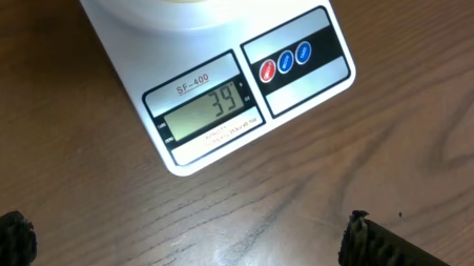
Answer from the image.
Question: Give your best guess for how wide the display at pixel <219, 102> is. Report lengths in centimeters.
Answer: About 1.9 centimeters.

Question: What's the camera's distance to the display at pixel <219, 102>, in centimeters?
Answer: Its depth is about 22.7 centimeters.

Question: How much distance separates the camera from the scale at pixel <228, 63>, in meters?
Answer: Estimated at 0.226 meters.

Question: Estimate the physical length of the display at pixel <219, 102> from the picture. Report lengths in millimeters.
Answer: Roughly 52 millimeters at its longest.

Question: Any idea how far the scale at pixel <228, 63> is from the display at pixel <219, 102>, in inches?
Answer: Roughly 1.0 inches in a straight line.

